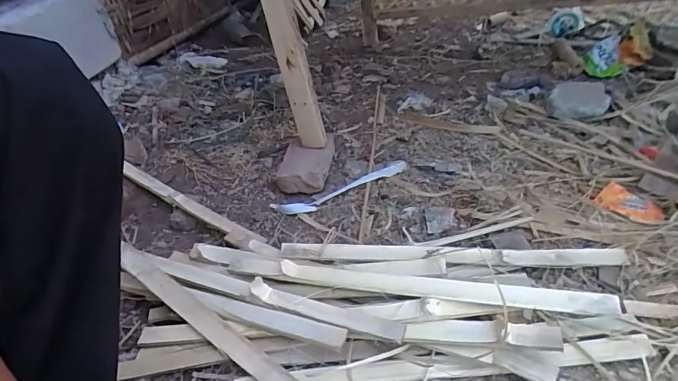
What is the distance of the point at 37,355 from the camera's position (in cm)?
27.8

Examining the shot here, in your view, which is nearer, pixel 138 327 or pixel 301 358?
pixel 301 358

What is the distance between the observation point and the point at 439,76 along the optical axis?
124.9 centimetres

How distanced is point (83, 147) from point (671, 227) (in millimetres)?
719

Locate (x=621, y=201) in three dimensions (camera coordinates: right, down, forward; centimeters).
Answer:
(47.6, 1.8, 72.4)

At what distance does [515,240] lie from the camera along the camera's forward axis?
2.230 ft

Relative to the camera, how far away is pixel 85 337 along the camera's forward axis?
1.139 feet

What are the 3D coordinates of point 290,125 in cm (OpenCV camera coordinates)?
(-12.2, -16.5, 108.5)

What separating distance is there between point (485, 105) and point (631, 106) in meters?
0.311

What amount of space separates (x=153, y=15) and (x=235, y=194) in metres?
0.785

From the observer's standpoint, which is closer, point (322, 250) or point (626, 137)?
point (322, 250)

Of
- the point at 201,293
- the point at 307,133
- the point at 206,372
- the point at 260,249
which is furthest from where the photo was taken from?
the point at 307,133

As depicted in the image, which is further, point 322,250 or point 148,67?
point 148,67

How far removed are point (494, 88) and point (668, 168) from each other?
509mm

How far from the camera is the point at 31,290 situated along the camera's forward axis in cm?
26.4

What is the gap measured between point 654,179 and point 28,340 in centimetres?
88.6

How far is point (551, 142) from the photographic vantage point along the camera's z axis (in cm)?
92.6

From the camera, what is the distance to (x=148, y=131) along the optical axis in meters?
1.033

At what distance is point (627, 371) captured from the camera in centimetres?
50.3

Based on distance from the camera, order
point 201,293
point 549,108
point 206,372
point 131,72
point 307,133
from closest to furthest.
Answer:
point 206,372 → point 201,293 → point 307,133 → point 549,108 → point 131,72

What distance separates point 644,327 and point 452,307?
0.776 feet

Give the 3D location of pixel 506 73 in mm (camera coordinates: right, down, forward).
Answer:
(483, -337, 1238)

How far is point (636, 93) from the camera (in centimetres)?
99.3
